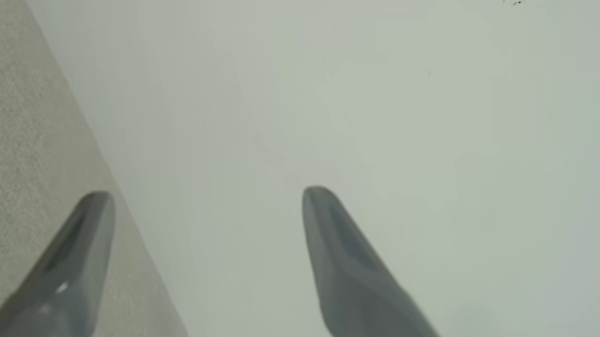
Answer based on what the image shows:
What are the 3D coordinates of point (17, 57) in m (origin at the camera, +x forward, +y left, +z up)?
(0.309, 0.195, 0.077)

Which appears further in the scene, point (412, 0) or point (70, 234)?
point (412, 0)

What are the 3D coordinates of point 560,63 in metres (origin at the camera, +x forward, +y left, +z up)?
(0.697, -0.348, 0.142)

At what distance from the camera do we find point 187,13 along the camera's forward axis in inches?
21.82

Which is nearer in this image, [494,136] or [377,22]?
[377,22]

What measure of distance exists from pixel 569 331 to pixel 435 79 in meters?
0.71

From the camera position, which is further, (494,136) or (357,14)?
(494,136)

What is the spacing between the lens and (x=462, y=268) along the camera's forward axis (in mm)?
918

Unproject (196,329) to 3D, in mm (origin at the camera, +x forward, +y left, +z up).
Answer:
(898, 196, -308)

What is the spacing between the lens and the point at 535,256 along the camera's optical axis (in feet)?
3.05

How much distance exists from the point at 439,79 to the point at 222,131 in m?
0.30

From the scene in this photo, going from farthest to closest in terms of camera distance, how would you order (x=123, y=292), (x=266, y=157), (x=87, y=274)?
(x=266, y=157) → (x=123, y=292) → (x=87, y=274)

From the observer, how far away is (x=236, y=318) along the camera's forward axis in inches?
35.45

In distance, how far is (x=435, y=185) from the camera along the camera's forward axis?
78.8cm

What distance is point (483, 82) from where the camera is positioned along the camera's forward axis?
69.3 centimetres

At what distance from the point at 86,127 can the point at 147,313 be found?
188 millimetres

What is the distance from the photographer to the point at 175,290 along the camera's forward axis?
0.82 metres

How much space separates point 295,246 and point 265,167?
6.96 inches

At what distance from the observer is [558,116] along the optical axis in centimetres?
75.1

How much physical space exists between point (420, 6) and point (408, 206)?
1.062 ft

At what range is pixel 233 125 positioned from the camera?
653 mm

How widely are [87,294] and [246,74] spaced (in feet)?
1.82

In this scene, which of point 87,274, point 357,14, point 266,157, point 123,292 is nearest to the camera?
point 87,274
